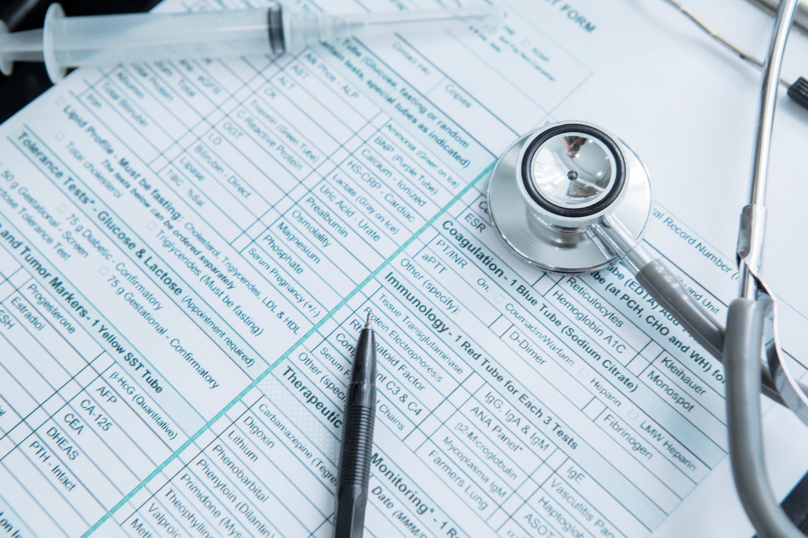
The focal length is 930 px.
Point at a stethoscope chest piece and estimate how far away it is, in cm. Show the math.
Location: (567, 196)
Endpoints: (491, 217), (646, 173)
Size in pixels = sqrt((646 - 491)**2 + (217 - 173)**2) = 161 px
Physical size ~ 4.3 cm
Depth = focal length * physical size / size in pixels = 930 * 4.3 / 161 = 24.8 cm
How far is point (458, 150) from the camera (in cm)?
26.5
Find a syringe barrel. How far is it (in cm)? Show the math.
Location: (161, 35)
Endpoints: (52, 42), (279, 22)
Size in pixels = sqrt((279 - 52)**2 + (42 - 22)**2) = 228 px
Physical size ~ 6.8 cm
Depth = focal length * physical size / size in pixels = 930 * 6.8 / 228 = 27.7 cm
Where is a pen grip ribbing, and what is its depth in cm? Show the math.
Location: (356, 449)
Endpoints: (352, 484), (374, 387)
Size in pixels = sqrt((374 - 352)**2 + (484 - 387)**2) = 99 px
Physical size ~ 2.5 cm
Depth = focal length * physical size / size in pixels = 930 * 2.5 / 99 = 23.5 cm
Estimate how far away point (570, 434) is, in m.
0.237
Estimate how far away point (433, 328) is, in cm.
24.7
